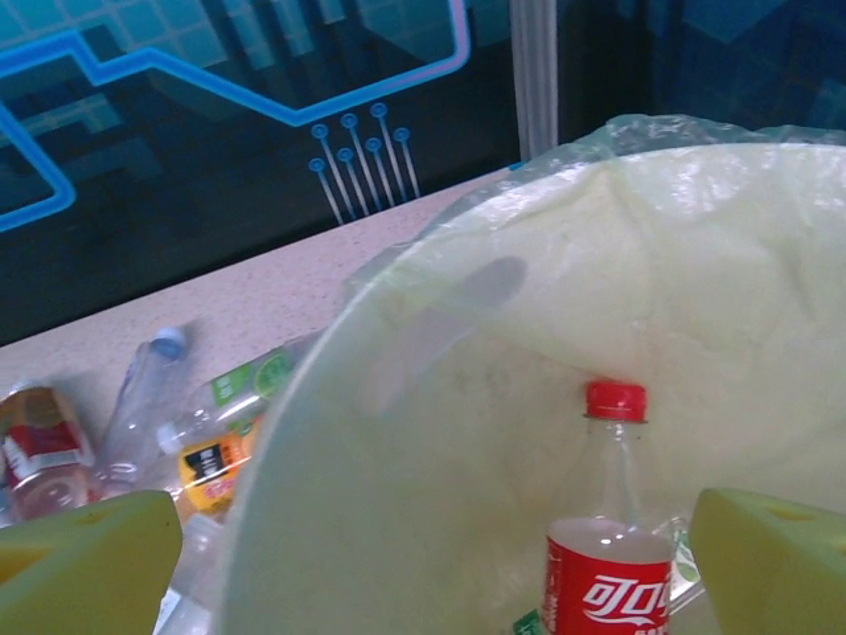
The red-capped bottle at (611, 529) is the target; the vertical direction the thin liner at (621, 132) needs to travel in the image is down.
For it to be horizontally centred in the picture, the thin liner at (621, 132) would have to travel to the left.
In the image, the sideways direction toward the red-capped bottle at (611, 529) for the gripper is right.
